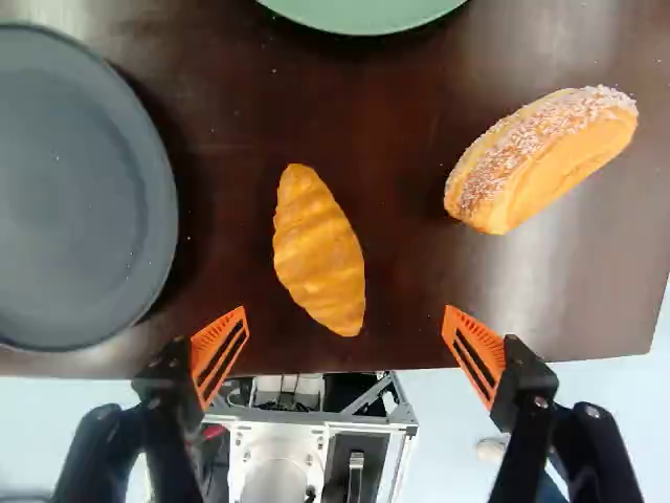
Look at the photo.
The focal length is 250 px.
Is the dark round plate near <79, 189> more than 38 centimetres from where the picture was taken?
Nope
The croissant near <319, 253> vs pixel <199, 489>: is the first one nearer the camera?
Nope
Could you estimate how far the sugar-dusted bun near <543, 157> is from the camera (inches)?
6.1 inches.
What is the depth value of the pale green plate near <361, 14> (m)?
0.175 metres.
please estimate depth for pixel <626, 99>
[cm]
Maybe 15.3 centimetres.
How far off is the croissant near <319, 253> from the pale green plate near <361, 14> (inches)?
Roughly 6.8 inches.
